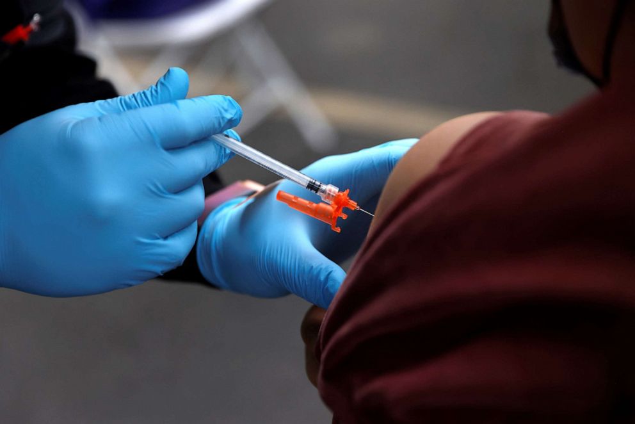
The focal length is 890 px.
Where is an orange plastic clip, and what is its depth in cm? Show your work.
Location: (321, 207)
Edges: (276, 198), (356, 209)
Size in the image = √((356 - 276)² + (209 - 198)²) = 81 px
Real size ≈ 4.5 cm
Distance = focal length × real size / size in the image = 890 × 4.5 / 81 = 49.4 cm
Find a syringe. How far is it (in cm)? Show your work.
Location: (285, 171)
Edges: (212, 136), (373, 216)
Size in the image = √((373 - 212)² + (216 - 136)²) = 180 px
Real size ≈ 10.1 cm
Distance = focal length × real size / size in the image = 890 × 10.1 / 180 = 49.9 cm
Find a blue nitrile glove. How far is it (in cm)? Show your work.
Location: (292, 235)
Edges: (210, 281), (415, 141)
Size in the image = √((415 - 210)² + (281 - 141)²) = 248 px
Real size ≈ 14.9 cm
Distance = focal length × real size / size in the image = 890 × 14.9 / 248 = 53.5 cm
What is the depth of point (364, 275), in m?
0.37
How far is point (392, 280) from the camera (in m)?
0.36
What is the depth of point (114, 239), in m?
0.50
